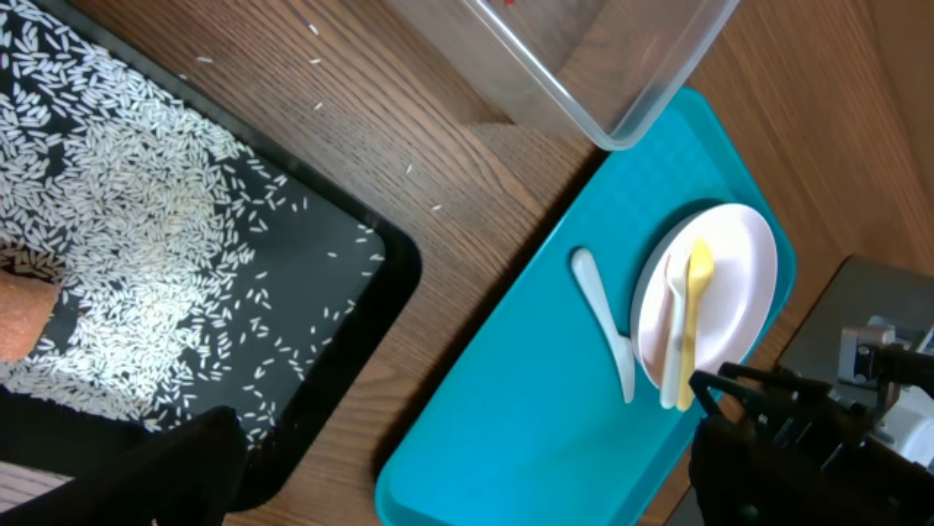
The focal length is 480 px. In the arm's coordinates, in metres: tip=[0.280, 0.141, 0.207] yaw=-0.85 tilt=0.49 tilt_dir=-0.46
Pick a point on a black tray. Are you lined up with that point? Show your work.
Black tray: at (63, 440)
Going straight down, the gripper lands at: (306, 232)
Error right in the image ≈ -0.127 m
Error up in the image ≈ -0.092 m
Image right, in the arm's axes = (cos(yaw), sin(yaw)) = (cos(-0.85), sin(-0.85)) = (0.660, -0.751)
Image up, in the arm's axes = (-sin(yaw), cos(yaw)) = (0.751, 0.660)
Move = error right · image right + error up · image up = -0.127 · (0.660, -0.751) + (-0.092) · (0.751, 0.660) = (-0.153, 0.035) m
Target = tip + move = (0.280, 0.141) + (-0.153, 0.035) = (0.127, 0.176) m
Distance to move = √((-0.153)² + 0.035²) = 0.157 m
Lined up (within 0.02 m)? 0.157 ≥ 0.02, so no
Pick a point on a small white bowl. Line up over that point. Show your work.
Small white bowl: at (731, 225)
Going straight down, the gripper lands at: (306, 232)
Error right in the image ≈ 0.369 m
Error up in the image ≈ -0.023 m
Image right, in the arm's axes = (cos(yaw), sin(yaw)) = (cos(-0.85), sin(-0.85)) = (0.660, -0.751)
Image up, in the arm's axes = (-sin(yaw), cos(yaw)) = (0.751, 0.660)
Move = error right · image right + error up · image up = 0.369 · (0.660, -0.751) + (-0.023) · (0.751, 0.660) = (0.226, -0.292) m
Target = tip + move = (0.280, 0.141) + (0.226, -0.292) = (0.506, -0.151) m
Distance to move = √(0.226² + (-0.292)²) = 0.369 m
Lined up before moving (within 0.02 m)? 0.369 ≥ 0.02, so no
